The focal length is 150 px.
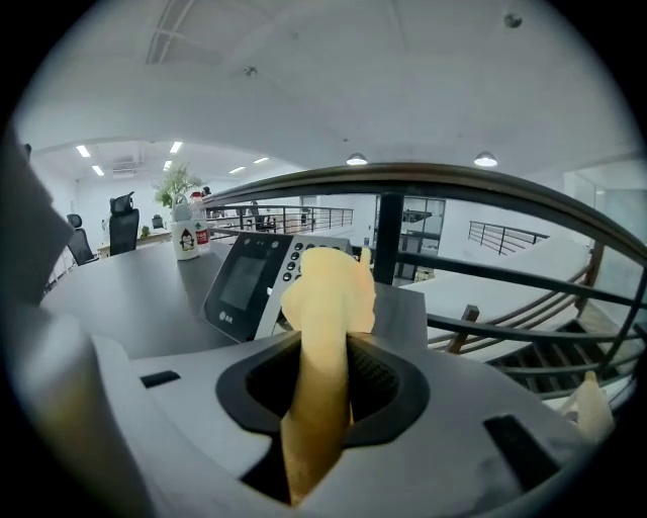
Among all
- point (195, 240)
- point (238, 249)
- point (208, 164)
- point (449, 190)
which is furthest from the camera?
point (208, 164)

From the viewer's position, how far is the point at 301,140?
342.5 cm

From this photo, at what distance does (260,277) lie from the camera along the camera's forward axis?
15.4cm

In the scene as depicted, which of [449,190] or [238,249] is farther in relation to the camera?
[449,190]

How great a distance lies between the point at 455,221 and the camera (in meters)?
5.130

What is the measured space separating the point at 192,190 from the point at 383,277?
0.705 metres

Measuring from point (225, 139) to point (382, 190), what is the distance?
134.60 inches

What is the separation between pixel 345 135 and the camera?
3767mm

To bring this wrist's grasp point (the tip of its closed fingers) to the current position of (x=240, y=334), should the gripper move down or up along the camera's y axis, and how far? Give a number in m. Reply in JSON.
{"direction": "down", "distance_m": 0.024}

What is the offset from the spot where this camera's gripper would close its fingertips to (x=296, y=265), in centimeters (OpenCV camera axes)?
(-2.1, -4.3, 4.5)

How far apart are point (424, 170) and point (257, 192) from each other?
1.922 feet

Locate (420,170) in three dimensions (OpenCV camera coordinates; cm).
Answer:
(21.8, -19.4, 28.8)

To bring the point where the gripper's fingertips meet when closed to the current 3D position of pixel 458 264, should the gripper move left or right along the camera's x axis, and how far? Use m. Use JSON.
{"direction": "right", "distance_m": 0.342}

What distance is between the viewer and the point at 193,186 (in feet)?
1.375

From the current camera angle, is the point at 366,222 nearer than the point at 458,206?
No

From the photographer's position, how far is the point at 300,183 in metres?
0.455

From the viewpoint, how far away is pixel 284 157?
3370 mm

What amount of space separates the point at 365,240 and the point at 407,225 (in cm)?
229.8

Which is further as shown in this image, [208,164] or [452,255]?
[452,255]

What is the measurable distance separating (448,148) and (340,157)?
3604mm

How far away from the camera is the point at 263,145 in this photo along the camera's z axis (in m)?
2.807

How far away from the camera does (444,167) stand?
261 millimetres

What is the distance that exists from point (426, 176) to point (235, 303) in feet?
1.381

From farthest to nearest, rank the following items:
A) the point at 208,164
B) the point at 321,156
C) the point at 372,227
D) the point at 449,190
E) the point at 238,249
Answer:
the point at 372,227 → the point at 208,164 → the point at 321,156 → the point at 449,190 → the point at 238,249

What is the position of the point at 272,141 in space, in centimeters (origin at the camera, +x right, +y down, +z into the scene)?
(-118.4, -260.8, 290.5)

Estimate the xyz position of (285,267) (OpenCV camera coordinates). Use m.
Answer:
(-0.040, 0.013, 0.154)

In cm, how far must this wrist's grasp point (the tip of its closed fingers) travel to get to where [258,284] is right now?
7.9
